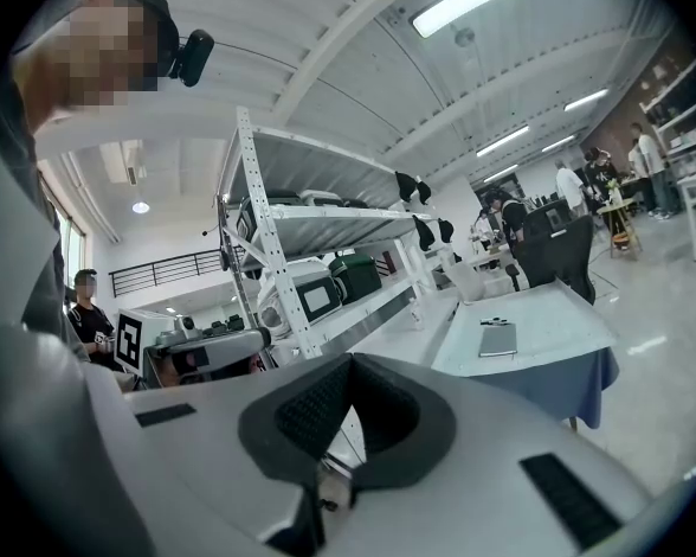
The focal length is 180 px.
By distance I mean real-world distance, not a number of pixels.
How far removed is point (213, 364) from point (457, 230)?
5.990 metres

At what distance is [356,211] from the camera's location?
2.708 ft

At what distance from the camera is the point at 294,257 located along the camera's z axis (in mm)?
1213

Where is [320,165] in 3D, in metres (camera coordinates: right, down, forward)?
(-0.178, -0.695, 0.977)

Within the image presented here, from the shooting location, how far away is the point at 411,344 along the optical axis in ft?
3.300

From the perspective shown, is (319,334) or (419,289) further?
(419,289)

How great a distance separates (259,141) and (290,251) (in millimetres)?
659

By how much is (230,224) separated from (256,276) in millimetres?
345

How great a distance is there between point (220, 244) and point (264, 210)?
605 mm

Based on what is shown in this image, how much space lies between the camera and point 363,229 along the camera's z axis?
1288 mm

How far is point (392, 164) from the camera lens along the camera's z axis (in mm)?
2806

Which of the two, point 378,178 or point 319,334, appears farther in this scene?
point 378,178

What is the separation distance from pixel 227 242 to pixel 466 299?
189.0 cm

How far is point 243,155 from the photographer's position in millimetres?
507

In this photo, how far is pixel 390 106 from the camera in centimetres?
160.7

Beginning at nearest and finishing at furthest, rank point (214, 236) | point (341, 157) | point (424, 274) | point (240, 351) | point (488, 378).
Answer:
1. point (240, 351)
2. point (488, 378)
3. point (341, 157)
4. point (424, 274)
5. point (214, 236)

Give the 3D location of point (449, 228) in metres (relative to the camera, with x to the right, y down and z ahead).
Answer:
(1.124, -0.551, 1.761)

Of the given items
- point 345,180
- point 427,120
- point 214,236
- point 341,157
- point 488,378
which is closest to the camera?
point 488,378

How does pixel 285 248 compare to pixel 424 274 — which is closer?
pixel 285 248

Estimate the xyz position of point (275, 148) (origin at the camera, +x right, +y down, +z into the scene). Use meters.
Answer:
(-0.359, -0.618, 0.707)

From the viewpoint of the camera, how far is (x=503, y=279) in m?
1.458

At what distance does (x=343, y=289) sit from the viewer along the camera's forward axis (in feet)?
2.839

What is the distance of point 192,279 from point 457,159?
7.303 meters
